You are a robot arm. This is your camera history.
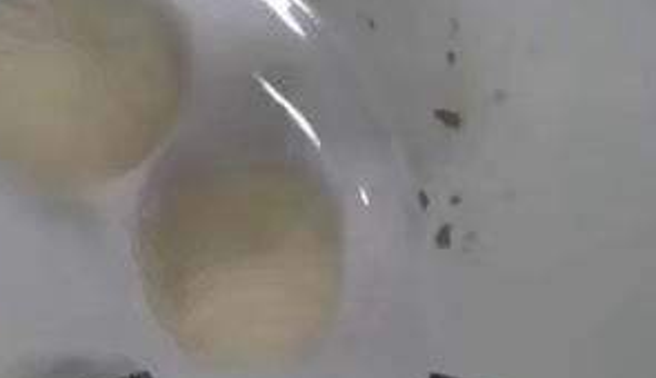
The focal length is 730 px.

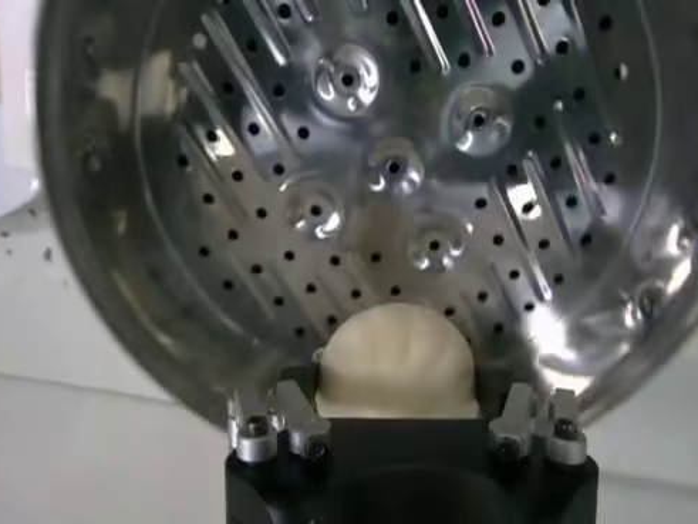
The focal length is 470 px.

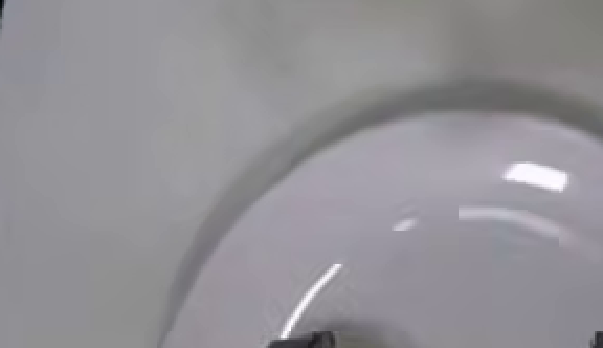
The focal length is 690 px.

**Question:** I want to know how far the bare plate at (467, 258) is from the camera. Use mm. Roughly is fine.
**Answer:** ~352 millimeters

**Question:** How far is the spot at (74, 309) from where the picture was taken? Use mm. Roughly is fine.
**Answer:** ~378 millimeters

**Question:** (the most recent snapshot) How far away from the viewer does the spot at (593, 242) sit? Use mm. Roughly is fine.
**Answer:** ~343 millimeters

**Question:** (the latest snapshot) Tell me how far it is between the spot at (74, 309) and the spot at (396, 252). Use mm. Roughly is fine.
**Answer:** ~168 millimeters

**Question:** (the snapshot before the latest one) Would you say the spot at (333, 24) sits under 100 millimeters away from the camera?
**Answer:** no

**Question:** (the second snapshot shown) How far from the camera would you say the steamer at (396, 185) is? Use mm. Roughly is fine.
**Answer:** ~262 millimeters

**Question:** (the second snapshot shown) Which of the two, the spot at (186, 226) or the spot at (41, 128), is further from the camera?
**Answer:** the spot at (186, 226)

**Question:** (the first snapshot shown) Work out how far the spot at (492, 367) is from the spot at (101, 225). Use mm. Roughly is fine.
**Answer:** ~196 millimeters

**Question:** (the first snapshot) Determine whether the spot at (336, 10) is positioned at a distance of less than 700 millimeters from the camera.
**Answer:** yes

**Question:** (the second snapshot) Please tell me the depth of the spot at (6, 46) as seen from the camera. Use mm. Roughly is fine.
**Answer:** ~195 millimeters

